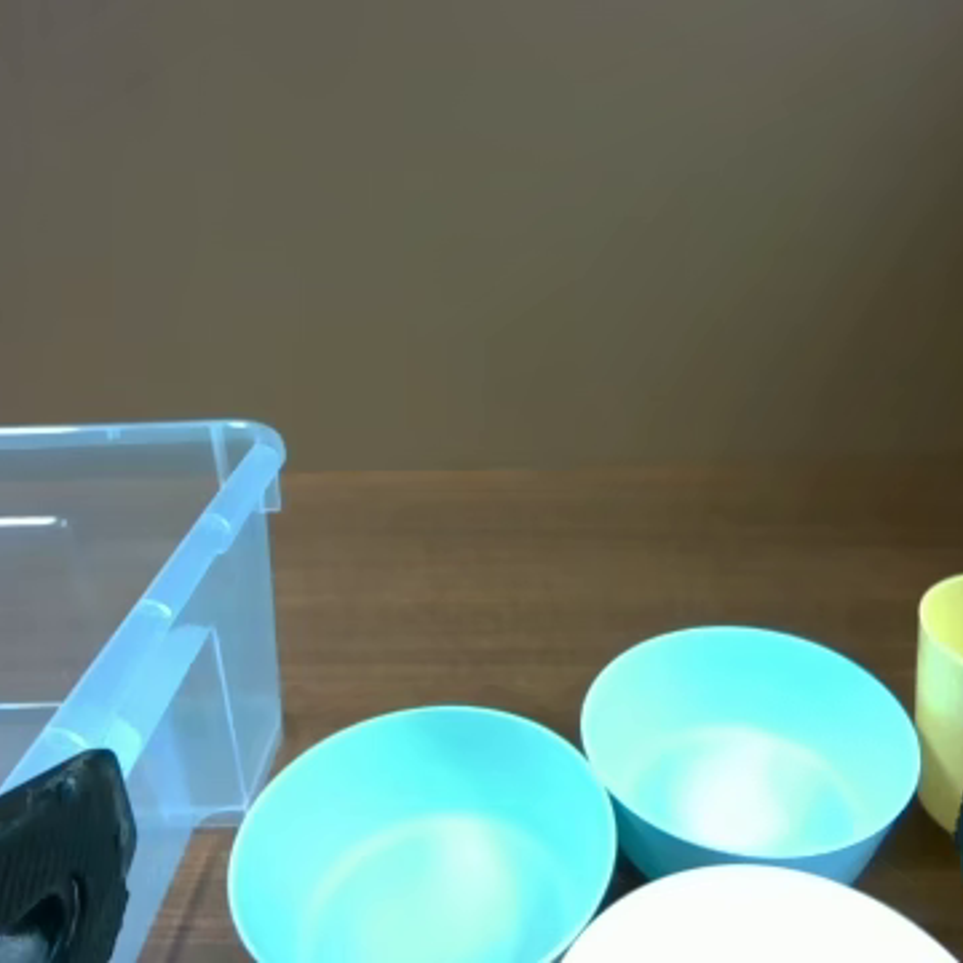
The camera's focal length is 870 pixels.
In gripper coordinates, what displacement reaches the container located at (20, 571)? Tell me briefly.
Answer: Shift 231 mm left, 114 mm down and 238 mm forward.
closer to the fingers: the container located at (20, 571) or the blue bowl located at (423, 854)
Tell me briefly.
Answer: Closer one's the blue bowl.
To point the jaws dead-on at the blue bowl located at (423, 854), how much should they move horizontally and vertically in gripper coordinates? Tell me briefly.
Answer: Move 53 mm left and 185 mm down.
